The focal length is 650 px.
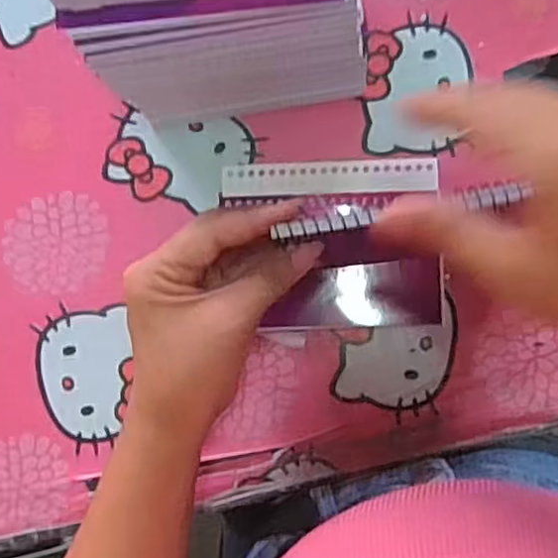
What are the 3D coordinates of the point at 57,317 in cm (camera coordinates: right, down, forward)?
(-13.6, 2.5, 40.9)

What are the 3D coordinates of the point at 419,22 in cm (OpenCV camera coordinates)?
(8.7, -15.6, 40.4)

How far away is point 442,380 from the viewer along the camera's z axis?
0.376m

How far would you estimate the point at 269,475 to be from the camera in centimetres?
37.9

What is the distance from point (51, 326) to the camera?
0.408 metres

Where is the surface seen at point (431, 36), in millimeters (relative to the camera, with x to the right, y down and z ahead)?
(94, -147, 402)

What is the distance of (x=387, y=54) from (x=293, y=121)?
70mm

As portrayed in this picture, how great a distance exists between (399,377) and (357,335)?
0.115 feet

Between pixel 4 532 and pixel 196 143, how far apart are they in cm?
26.4

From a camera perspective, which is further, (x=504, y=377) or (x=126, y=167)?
(x=126, y=167)

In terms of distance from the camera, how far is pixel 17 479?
0.398m

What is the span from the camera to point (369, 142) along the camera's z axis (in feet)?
1.309

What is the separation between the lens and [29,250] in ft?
1.358

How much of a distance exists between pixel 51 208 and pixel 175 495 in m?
0.203

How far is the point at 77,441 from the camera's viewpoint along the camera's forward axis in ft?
1.306

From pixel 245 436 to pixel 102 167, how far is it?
0.188 meters

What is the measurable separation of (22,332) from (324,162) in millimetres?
213

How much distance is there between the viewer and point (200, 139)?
1.348 feet

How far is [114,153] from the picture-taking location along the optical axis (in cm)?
41.4
